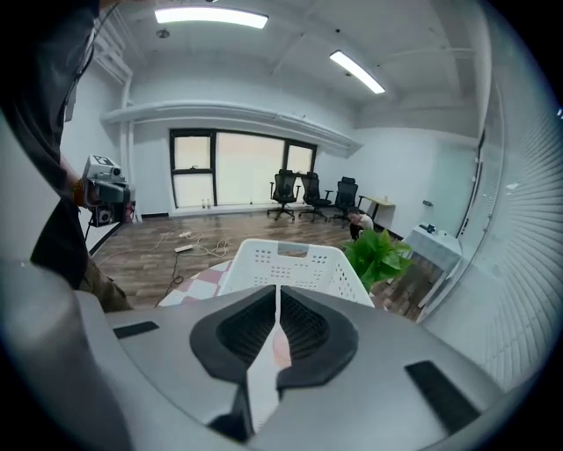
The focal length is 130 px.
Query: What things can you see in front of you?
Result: I can see a white plastic basket, a green leafy plant, some black office chairs, a window, a side table and people in the room.
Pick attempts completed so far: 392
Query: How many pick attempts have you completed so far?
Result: I have completed 392 pick attempts so far.
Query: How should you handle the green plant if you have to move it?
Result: I should hold it gently from low down and avoid crushing or pulling its leaves.
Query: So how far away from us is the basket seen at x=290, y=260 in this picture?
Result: 0.3m.
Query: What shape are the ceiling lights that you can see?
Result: Long, narrow strips
